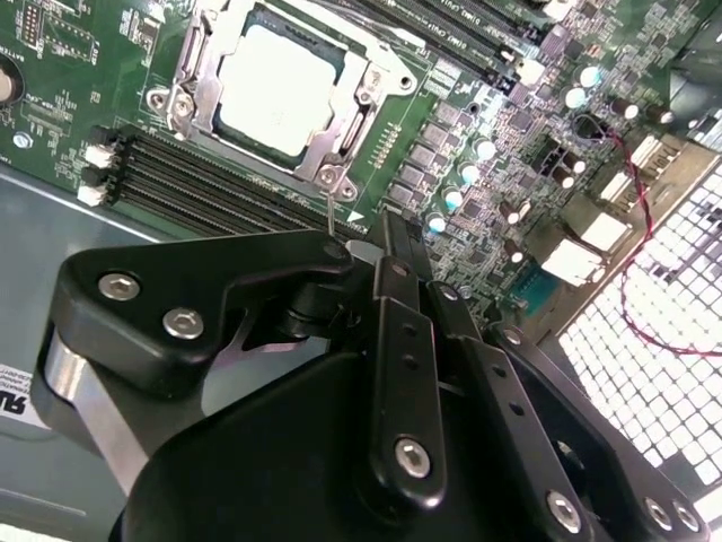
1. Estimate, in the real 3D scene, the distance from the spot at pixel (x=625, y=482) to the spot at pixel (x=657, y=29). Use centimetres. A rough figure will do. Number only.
18
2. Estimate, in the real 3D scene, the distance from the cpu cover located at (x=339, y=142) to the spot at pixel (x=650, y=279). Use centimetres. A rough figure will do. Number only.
14
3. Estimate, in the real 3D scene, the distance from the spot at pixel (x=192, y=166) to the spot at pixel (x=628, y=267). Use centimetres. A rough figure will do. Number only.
20
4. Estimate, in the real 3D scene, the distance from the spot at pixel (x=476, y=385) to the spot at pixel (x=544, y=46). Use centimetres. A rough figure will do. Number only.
14
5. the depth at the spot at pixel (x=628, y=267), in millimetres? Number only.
189
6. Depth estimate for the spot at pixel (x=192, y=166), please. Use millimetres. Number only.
209
